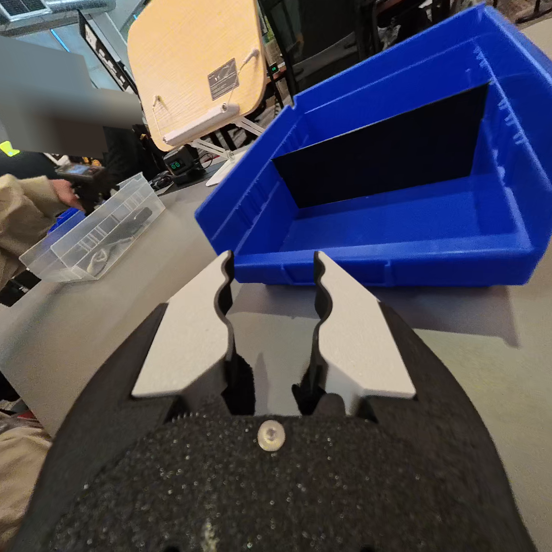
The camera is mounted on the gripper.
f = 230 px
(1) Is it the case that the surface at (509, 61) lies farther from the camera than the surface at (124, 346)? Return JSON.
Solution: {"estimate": true}
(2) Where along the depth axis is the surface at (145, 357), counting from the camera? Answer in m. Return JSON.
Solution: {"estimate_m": 0.071}
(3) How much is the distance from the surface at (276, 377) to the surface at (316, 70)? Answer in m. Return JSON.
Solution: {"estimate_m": 1.903}
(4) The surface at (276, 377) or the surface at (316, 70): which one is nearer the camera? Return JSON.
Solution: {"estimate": "surface at (276, 377)"}
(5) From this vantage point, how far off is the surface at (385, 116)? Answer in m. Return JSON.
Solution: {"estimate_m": 0.316}
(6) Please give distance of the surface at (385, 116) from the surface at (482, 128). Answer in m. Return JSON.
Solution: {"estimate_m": 0.165}
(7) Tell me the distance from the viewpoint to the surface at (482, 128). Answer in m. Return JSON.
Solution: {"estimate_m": 0.186}
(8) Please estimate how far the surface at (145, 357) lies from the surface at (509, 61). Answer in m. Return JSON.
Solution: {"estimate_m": 0.256}
